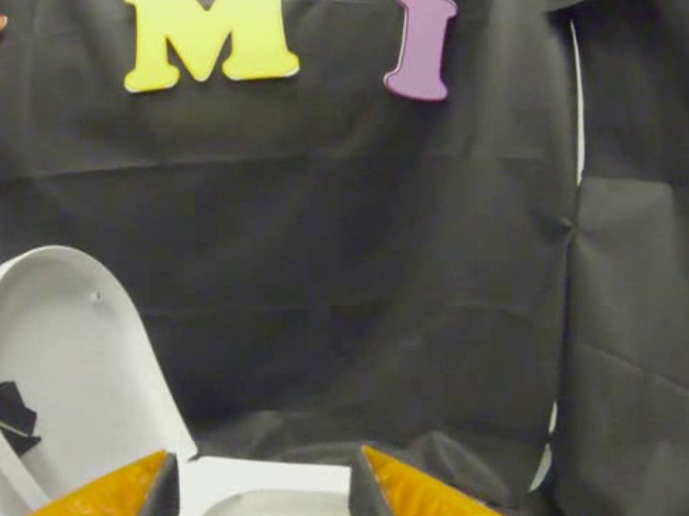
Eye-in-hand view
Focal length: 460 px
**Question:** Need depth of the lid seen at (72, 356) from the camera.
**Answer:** ~49.6 centimetres

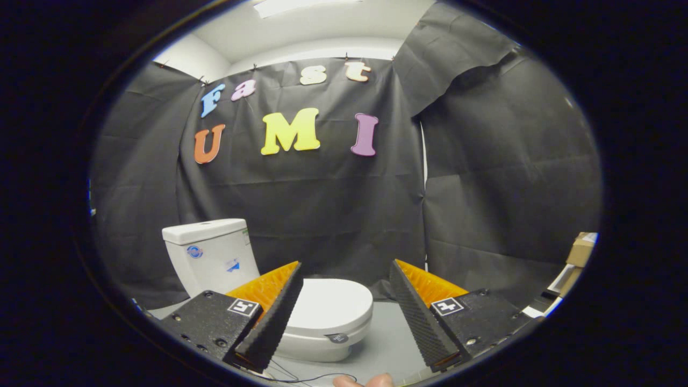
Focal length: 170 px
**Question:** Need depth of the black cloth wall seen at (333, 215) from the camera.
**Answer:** ~110.7 centimetres

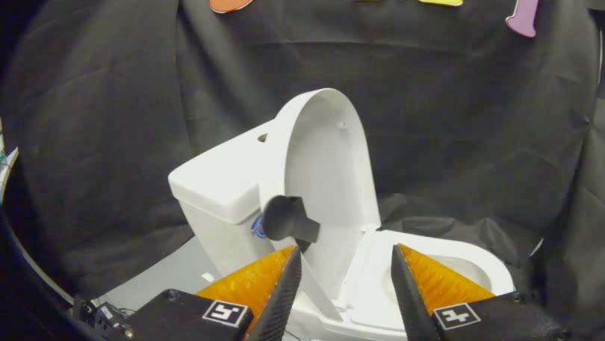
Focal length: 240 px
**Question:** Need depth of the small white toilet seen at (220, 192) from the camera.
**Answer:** ~23.8 centimetres

